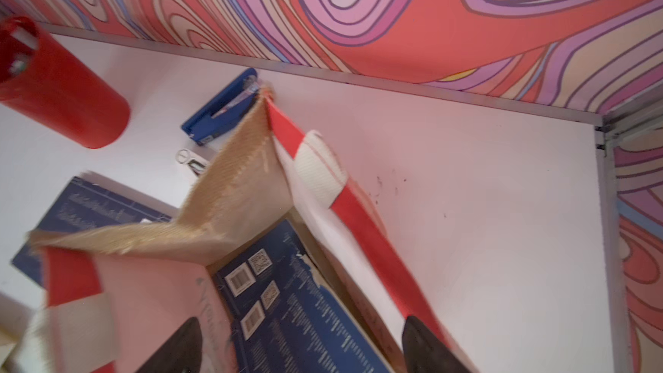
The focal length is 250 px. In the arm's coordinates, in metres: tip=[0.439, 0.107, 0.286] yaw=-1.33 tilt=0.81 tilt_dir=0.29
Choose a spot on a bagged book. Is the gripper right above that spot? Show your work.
Bagged book: pixel (307, 325)
Where the gripper would land: (312, 301)
Error right in the image ≈ -0.005 m
Error up in the image ≈ -0.020 m
Image right, in the arm's axes = (cos(yaw), sin(yaw)) = (cos(-1.33), sin(-1.33)) = (0.238, -0.971)
Image up, in the arm's axes = (-sin(yaw), cos(yaw)) = (0.971, 0.238)
Move = error right × image right + error up × image up = -0.005 × (0.238, -0.971) + (-0.020) × (0.971, 0.238) = (-0.021, 0.000) m
Goal = tip + move = (0.439, 0.107) + (-0.021, 0.000) = (0.418, 0.107) m
Length of the move = √((-0.021)² + 0.000²) = 0.021 m
Lined up (within 0.02 m)? 0.021 ≥ 0.02, so no
